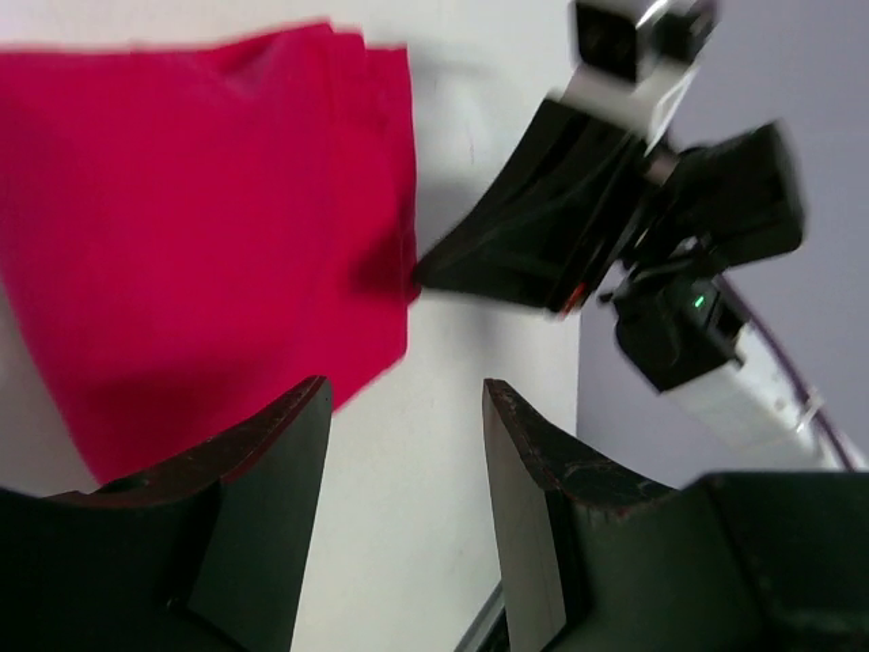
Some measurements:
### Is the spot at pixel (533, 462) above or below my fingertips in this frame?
In the frame, the spot at pixel (533, 462) is below the fingertips.

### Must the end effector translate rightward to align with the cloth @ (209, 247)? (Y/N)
N.

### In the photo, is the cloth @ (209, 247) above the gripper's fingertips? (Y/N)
Y.

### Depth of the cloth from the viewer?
The distance from the camera to the cloth is 20.1 centimeters.

